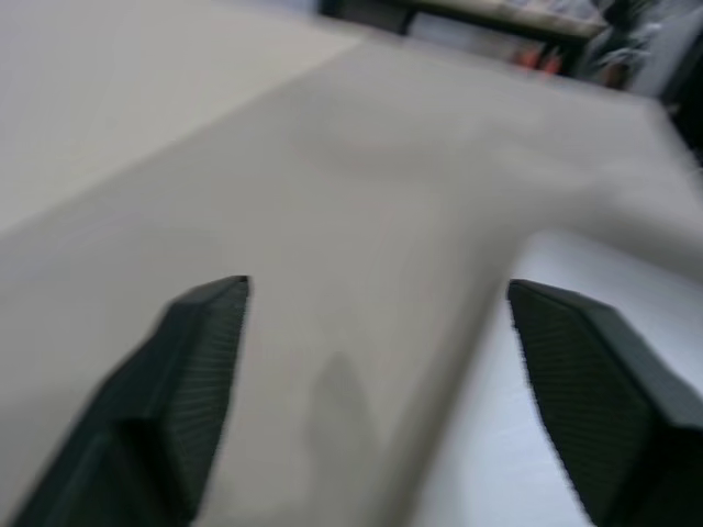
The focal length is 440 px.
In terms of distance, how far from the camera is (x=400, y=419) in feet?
0.514

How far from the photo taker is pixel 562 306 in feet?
0.259

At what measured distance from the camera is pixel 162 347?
0.218 feet

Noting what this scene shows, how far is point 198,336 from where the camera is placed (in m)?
0.069

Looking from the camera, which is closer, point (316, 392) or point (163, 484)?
point (163, 484)

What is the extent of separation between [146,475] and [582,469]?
0.069 metres

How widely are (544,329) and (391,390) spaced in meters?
0.091

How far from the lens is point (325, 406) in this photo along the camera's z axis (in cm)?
15.6

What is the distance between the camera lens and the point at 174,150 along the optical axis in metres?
0.294

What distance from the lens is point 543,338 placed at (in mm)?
86

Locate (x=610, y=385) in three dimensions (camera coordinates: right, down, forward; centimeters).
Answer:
(4.0, 1.8, 6.5)

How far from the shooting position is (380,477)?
5.47 inches

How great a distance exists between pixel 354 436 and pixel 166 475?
9.6cm

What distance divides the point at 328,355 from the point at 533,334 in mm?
98

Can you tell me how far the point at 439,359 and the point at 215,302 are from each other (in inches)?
4.84

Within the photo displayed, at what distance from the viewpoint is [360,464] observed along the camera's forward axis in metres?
0.141

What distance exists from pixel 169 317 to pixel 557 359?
70mm

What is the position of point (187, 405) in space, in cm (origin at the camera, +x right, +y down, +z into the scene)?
(-2.4, 2.1, 6.4)

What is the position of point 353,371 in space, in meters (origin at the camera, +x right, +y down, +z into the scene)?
(0.001, 0.042, 0.170)
